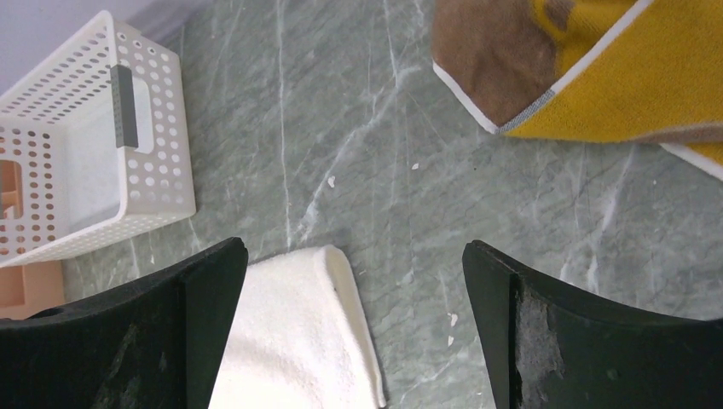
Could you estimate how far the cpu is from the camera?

The camera can't see the cpu from here.

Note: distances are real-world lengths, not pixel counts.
How far is it from pixel (x=78, y=389) over to pixel (x=200, y=41)?

43.0 centimeters

Distance of pixel (x=605, y=149) relative to the perforated white plastic basket at (x=158, y=170)?

37.5 centimeters

So how far away from us is pixel (x=153, y=377) in this picture?

8.6 centimeters

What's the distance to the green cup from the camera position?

This image doesn't seem to have a green cup in it.

